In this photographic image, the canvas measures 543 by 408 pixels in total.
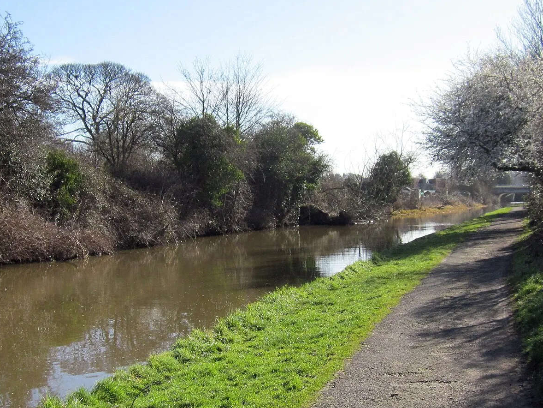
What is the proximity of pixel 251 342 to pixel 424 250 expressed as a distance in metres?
14.1

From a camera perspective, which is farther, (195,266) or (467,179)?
(467,179)

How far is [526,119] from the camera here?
876 inches

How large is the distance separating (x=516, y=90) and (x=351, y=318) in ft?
50.6

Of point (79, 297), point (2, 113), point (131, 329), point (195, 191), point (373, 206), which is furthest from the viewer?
point (373, 206)

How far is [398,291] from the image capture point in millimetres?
13681

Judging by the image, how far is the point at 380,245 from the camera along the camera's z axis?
3157cm

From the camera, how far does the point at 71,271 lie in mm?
22269

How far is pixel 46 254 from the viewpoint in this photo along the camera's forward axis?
24.2 m

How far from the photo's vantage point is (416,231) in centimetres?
4253

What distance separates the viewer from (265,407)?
6.46 metres

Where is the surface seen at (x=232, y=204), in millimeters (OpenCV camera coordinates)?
(-2599, 45, 40190)

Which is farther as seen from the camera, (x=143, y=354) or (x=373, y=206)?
(x=373, y=206)

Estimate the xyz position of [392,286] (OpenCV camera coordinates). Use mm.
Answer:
(2814, 1948, 14394)

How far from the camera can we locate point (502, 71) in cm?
2555

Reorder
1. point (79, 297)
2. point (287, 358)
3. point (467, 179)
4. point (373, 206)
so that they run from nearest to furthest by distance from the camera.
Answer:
1. point (287, 358)
2. point (79, 297)
3. point (467, 179)
4. point (373, 206)

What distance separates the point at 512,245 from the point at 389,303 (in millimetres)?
10464

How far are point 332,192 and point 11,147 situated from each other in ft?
99.7

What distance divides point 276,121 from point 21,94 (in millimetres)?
27761

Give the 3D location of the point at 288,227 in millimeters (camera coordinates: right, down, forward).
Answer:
(1269, 1811, 45940)

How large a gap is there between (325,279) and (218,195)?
21.5 meters

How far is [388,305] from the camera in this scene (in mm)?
11983

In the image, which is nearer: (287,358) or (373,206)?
(287,358)
